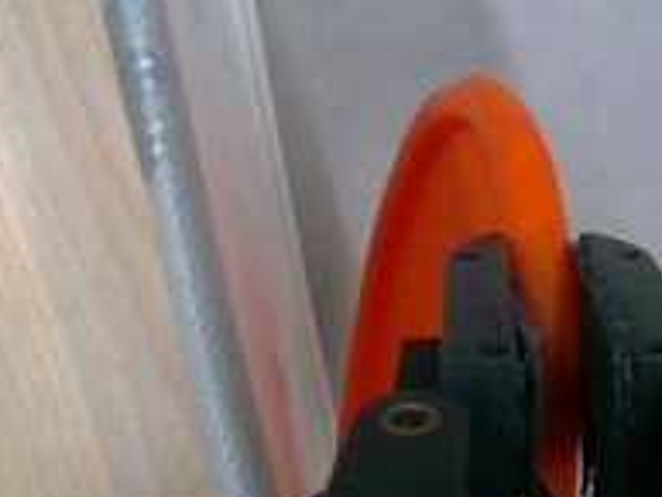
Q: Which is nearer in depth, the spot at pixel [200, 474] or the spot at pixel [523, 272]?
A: the spot at pixel [523, 272]
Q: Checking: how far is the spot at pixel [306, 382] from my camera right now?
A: approx. 26.8 centimetres
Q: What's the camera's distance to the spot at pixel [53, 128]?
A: approx. 27.4 centimetres
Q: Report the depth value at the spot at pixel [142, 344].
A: approx. 27.2 centimetres
